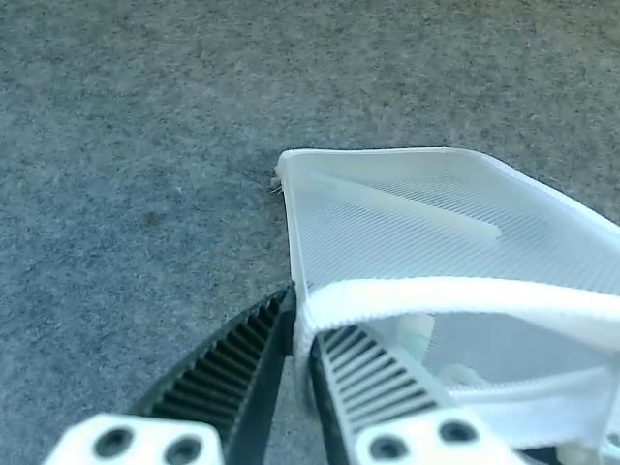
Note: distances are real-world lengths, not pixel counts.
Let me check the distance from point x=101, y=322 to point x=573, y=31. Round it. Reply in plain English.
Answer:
Point x=101, y=322 and point x=573, y=31 sit about 15 in from each other.
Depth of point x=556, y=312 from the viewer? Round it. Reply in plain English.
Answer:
Seen from the camera, point x=556, y=312 lies at a depth of 4 in.
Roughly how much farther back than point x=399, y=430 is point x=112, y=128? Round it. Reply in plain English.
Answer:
How much farther point x=112, y=128 is than point x=399, y=430 from the camera: 9 in.
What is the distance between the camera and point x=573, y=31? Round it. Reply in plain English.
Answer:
By my estimate, point x=573, y=31 is 13 in from the camera.
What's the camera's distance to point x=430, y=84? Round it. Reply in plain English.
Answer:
The distance between the lens and point x=430, y=84 is 12 in.
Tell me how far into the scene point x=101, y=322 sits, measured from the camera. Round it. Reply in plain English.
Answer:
The scene depth at point x=101, y=322 is 10 in.
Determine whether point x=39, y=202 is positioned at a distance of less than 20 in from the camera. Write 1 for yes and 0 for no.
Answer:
1
